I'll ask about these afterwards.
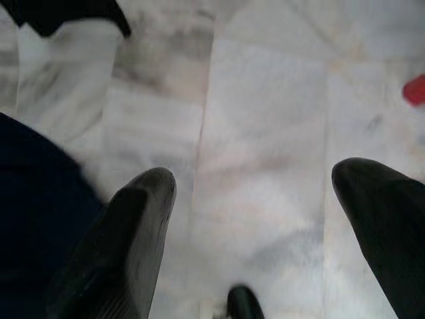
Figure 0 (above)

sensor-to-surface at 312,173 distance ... 67.0cm.
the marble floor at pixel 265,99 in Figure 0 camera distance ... 71.9cm.
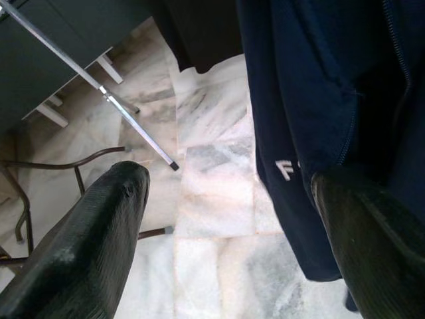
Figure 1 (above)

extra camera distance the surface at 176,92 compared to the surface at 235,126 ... 23.7cm.
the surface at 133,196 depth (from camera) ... 8.2cm.
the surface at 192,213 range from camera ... 87.6cm.
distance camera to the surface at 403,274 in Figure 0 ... 6.6cm.
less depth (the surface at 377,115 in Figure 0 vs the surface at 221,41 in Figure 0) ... The surface at 377,115 in Figure 0.
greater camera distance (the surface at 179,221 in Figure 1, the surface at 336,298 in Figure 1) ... The surface at 179,221 in Figure 1.
